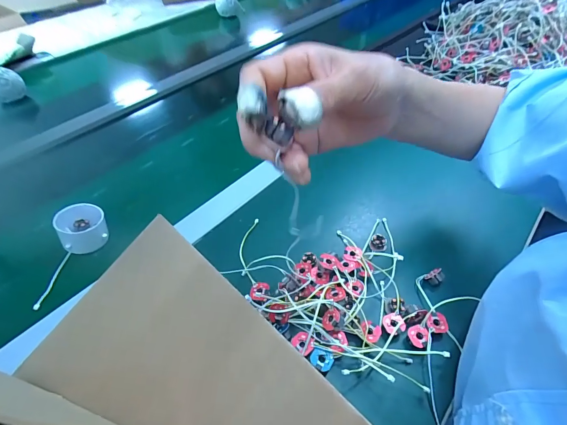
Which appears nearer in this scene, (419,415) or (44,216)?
(419,415)

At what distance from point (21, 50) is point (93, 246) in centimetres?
68.0

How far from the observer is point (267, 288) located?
0.327m

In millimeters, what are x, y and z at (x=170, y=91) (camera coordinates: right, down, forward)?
(-231, -249, 660)

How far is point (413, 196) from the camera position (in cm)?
41.0

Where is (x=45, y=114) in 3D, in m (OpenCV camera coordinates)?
(-0.507, -0.209, 0.687)

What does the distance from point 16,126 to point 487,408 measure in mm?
839

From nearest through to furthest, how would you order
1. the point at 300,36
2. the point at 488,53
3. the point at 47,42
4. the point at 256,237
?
the point at 256,237 < the point at 488,53 < the point at 300,36 < the point at 47,42

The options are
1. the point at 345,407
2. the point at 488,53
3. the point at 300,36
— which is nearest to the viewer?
the point at 345,407

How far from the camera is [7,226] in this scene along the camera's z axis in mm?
422

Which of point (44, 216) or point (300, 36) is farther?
point (300, 36)

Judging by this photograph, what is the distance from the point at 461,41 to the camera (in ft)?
2.001

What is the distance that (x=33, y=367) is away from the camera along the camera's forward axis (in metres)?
0.272

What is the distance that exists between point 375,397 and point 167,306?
0.636 feet

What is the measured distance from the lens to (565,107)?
0.247 m

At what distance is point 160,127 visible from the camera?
0.547 m

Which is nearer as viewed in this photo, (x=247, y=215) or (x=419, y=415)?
(x=419, y=415)

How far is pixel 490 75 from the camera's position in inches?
22.57

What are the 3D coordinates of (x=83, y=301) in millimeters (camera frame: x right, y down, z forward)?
(-179, 80, 288)

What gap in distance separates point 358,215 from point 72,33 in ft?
3.973

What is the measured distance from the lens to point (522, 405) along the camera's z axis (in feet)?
0.571

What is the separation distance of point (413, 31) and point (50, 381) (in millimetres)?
898

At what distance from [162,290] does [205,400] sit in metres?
0.091
